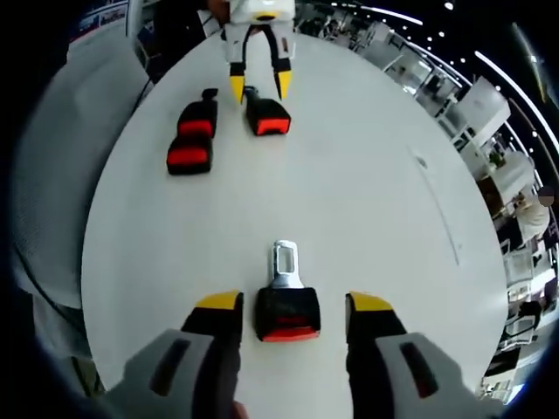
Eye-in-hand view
Question: what depth is the point at (367, 190) at
A rough figure will do.
Answer: 10 inches

Question: From this vantage point, how far off is the point at (293, 334)? A rough figure will do.
Answer: 5 inches

Question: Please report the distance between the lens and the point at (372, 121). A rough figure will do.
Answer: 14 inches

Question: Which one is less deep in the scene, the point at (335, 176) or the point at (189, 301)?
Answer: the point at (189, 301)

Question: Distance of the point at (189, 301) relative to the point at (293, 316)? A rough figure will do.
Answer: 4 inches

